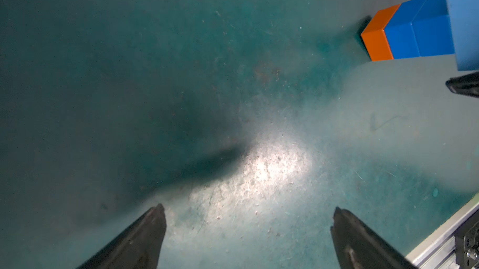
> What tool-frame translation puts the tip on the blue block near x=436, y=25?
right: 12.0 centimeters, up: 8.9 centimeters and forward: 6.4 centimeters
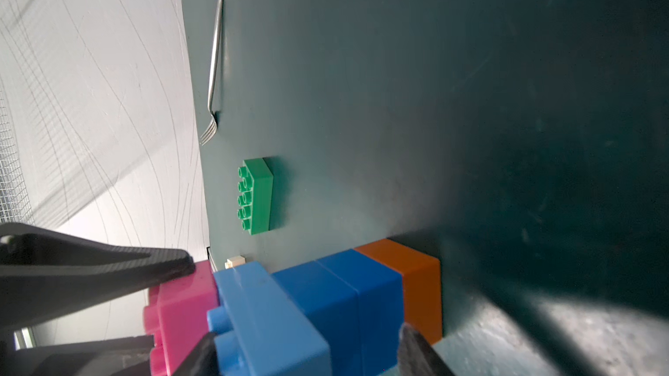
> What tool-frame translation puts the tip on the studded spoon near x=216, y=47?
left: 11.7 centimeters, up: 6.3 centimeters and forward: 35.5 centimeters
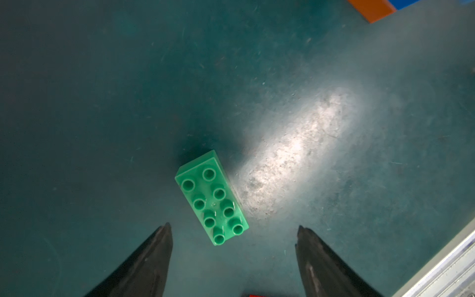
> What tool-frame translation puts the tip on the long green brick near x=212, y=198?
left: 1.7 centimeters, up: 0.1 centimeters and forward: 2.9 centimeters
